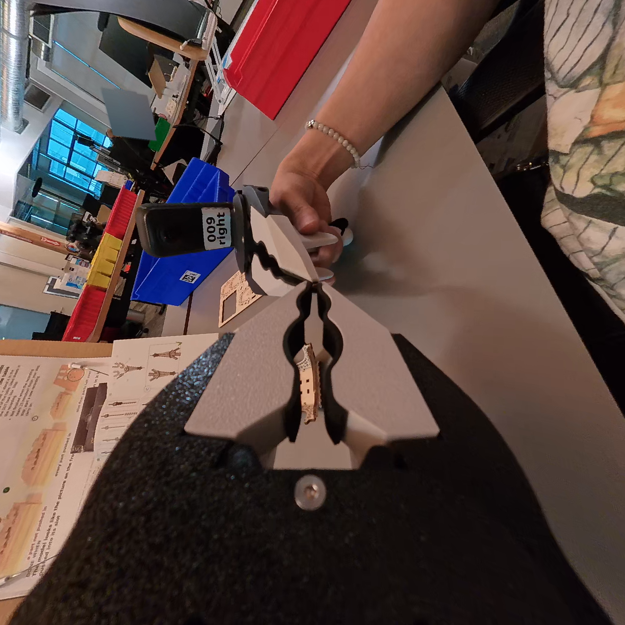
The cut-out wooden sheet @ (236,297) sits 0.452 metres from the camera.
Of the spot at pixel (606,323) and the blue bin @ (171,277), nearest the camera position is the spot at pixel (606,323).
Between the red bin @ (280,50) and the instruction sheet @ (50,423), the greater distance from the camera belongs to the red bin.
